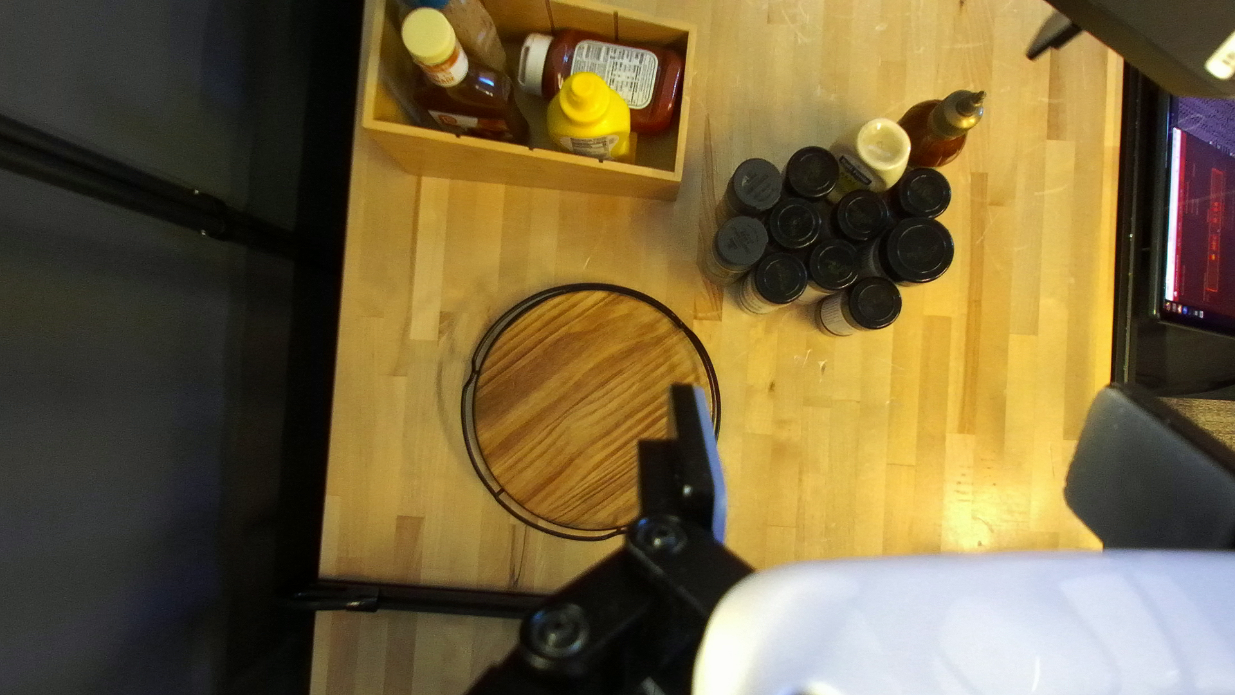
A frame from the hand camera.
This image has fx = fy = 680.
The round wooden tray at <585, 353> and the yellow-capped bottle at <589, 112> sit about 21.9 centimeters from each other.
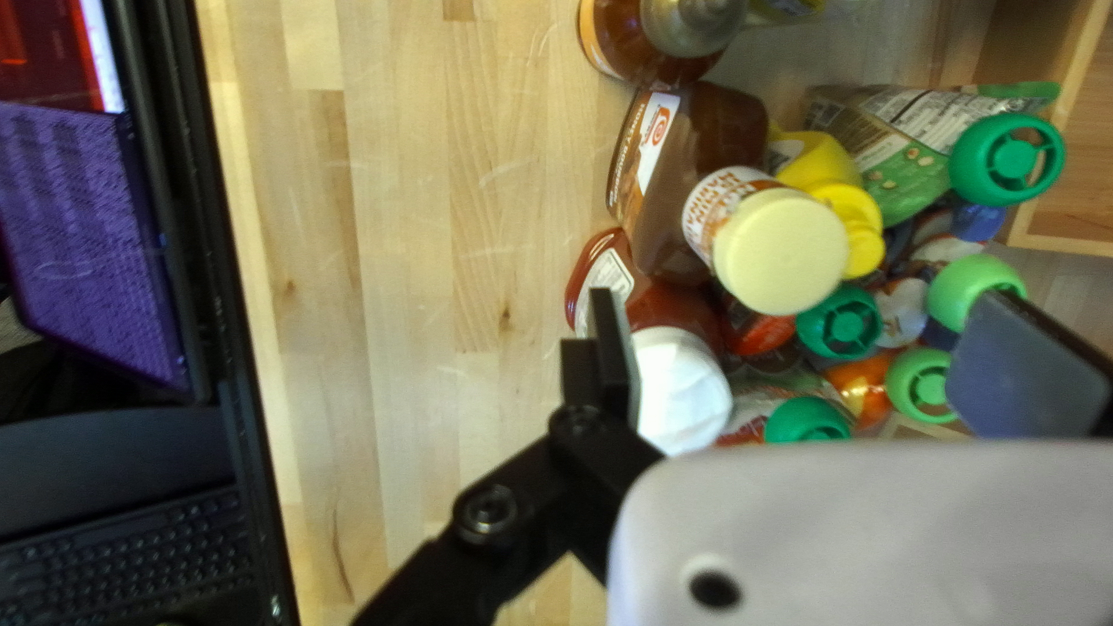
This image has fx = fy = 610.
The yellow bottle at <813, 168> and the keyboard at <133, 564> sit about 79.3 centimeters from each other.
